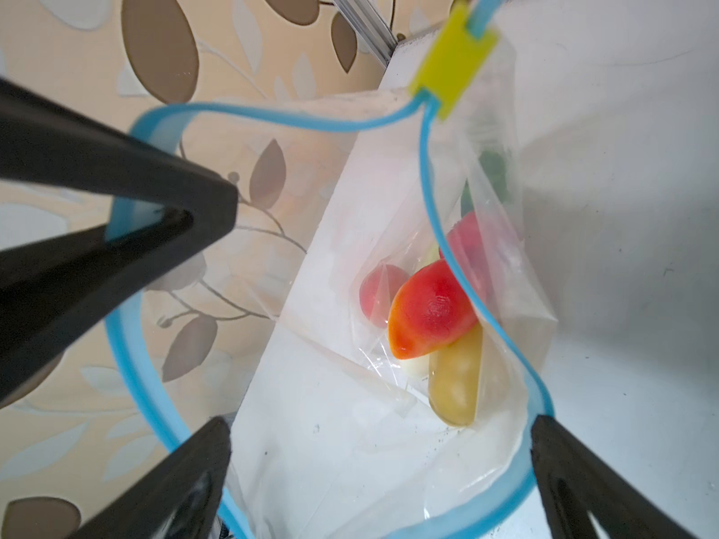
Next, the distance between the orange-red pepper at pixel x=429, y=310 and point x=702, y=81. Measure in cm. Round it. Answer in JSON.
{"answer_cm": 26}
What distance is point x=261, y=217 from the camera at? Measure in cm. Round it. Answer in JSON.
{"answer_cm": 54}
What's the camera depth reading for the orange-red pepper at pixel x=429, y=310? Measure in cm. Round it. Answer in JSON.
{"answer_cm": 20}
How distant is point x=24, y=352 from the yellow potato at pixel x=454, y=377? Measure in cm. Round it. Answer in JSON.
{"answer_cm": 20}
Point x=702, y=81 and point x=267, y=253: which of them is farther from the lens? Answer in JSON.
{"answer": "point x=267, y=253"}
